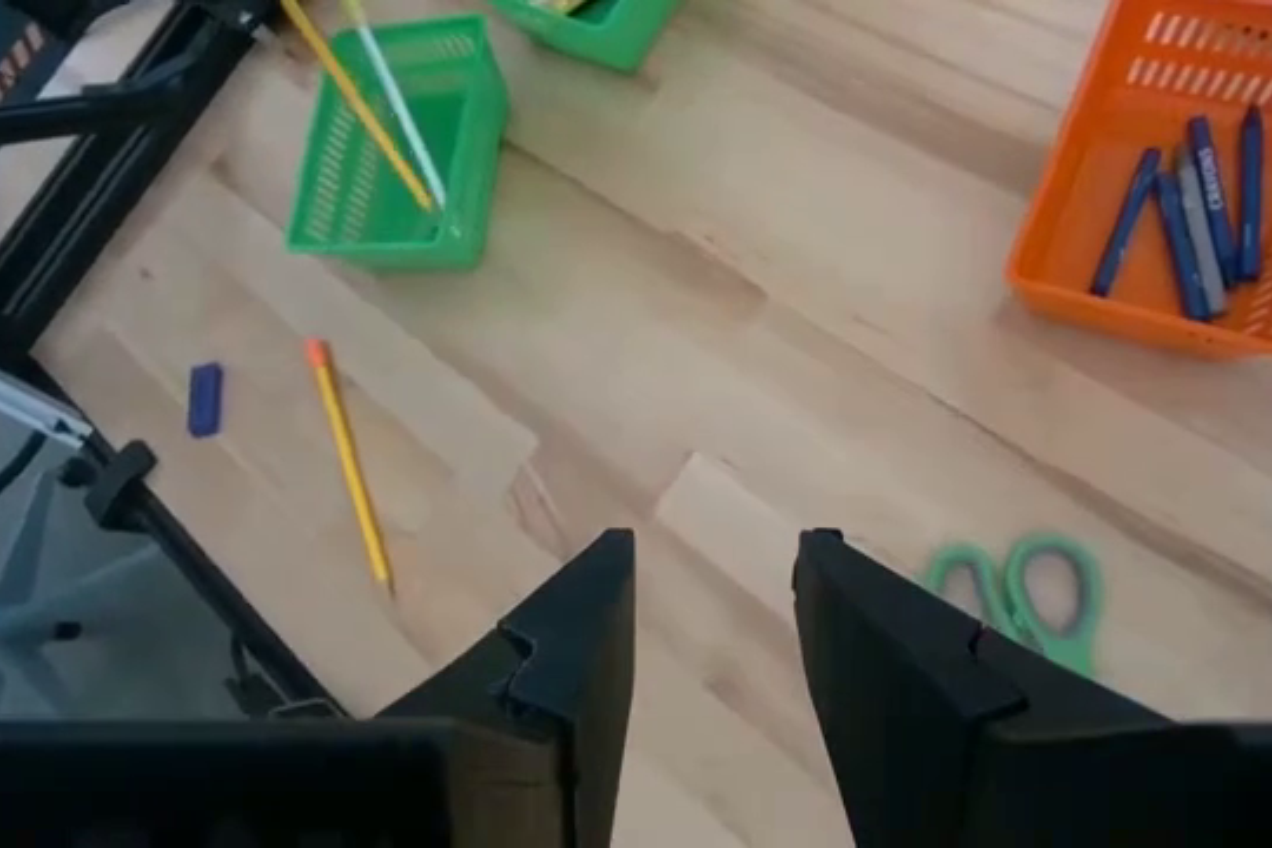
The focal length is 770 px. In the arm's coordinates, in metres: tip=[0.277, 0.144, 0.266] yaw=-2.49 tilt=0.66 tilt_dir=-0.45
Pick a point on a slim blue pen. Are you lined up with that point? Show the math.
Slim blue pen: at (1110, 262)
Spot straight below the gripper: (866, 589)
Error right in the image ~ 0.123 m
Error up in the image ~ 0.153 m
Image right, in the arm's axes = (cos(yaw), sin(yaw)) = (cos(-2.49), sin(-2.49)) = (-0.795, -0.606)
Image up, in the arm's axes = (-sin(yaw), cos(yaw)) = (0.606, -0.795)
Move = error right * image right + error up * image up = 0.123 * (-0.795, -0.606) + 0.153 * (0.606, -0.795) = (-0.005, -0.196) m
New position = tip + move = (0.277, 0.144) + (-0.005, -0.196) = (0.272, -0.052) m
Length of the move = sqrt((-0.005)**2 + (-0.196)**2) = 0.196 m
Lined up (within 0.02 m)? 0.196 >= 0.02, so no
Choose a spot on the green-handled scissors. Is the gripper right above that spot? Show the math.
Green-handled scissors: at (1011, 613)
Spot straight below the gripper: (866, 589)
Error right in the image ~ 0.064 m
Error up in the image ~ -0.011 m
Image right, in the arm's axes = (cos(yaw), sin(yaw)) = (cos(-2.49), sin(-2.49)) = (-0.795, -0.606)
Image up, in the arm's axes = (-sin(yaw), cos(yaw)) = (0.606, -0.795)
Move = error right * image right + error up * image up = 0.064 * (-0.795, -0.606) + (-0.011) * (0.606, -0.795) = (-0.058, -0.030) m
New position = tip + move = (0.277, 0.144) + (-0.058, -0.030) = (0.219, 0.114) m
Length of the move = sqrt((-0.058)**2 + (-0.030)**2) = 0.065 m
Lined up (within 0.02 m)? 0.065 >= 0.02, so no
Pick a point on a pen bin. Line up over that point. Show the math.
Pen bin: at (1193, 57)
Spot straight below the gripper: (866, 589)
Error right in the image ~ 0.164 m
Error up in the image ~ 0.242 m
Image right, in the arm's axes = (cos(yaw), sin(yaw)) = (cos(-2.49), sin(-2.49)) = (-0.795, -0.606)
Image up, in the arm's axes = (-sin(yaw), cos(yaw)) = (0.606, -0.795)
Move = error right * image right + error up * image up = 0.164 * (-0.795, -0.606) + 0.242 * (0.606, -0.795) = (0.016, -0.292) m
New position = tip + move = (0.277, 0.144) + (0.016, -0.292) = (0.293, -0.148) m
Length of the move = sqrt(0.016**2 + (-0.292)**2) = 0.292 m
Lined up to begin with (within 0.02 m)? 0.292 >= 0.02, so no
